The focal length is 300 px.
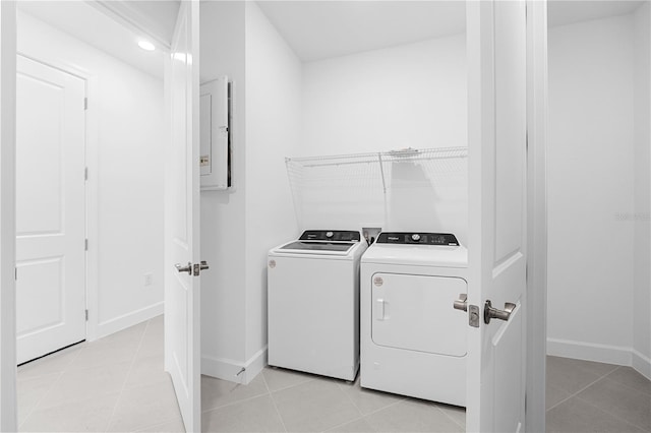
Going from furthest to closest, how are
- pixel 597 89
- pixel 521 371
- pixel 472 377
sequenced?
1. pixel 597 89
2. pixel 521 371
3. pixel 472 377

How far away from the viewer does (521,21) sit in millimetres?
1064

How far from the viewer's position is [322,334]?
193 centimetres

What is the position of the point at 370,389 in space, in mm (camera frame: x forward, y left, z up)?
(1836, -279, -1067)

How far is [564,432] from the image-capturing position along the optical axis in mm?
1494

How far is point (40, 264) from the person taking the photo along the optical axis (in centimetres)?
221

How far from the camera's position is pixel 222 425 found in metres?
1.53

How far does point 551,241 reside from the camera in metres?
2.26

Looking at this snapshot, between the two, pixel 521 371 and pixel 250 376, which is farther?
pixel 250 376

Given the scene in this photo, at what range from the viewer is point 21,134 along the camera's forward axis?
82.8 inches

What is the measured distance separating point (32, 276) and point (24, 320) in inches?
11.9

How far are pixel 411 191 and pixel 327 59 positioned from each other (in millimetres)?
1421

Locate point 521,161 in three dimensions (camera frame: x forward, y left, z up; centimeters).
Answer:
(108, -71, 20)

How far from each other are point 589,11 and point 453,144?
1201mm

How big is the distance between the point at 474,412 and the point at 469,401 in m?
0.02

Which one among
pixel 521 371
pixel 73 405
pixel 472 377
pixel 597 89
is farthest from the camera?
pixel 597 89

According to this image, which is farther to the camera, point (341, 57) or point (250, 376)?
point (341, 57)

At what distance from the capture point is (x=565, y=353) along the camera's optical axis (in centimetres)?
223

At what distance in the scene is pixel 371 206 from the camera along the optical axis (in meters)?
2.56

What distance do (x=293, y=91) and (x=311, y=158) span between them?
24.2 inches

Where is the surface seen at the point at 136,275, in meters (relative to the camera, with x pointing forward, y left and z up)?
(2.92, 1.85, -0.58)

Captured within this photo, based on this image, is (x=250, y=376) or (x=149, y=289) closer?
(x=250, y=376)

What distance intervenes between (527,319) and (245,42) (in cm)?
214
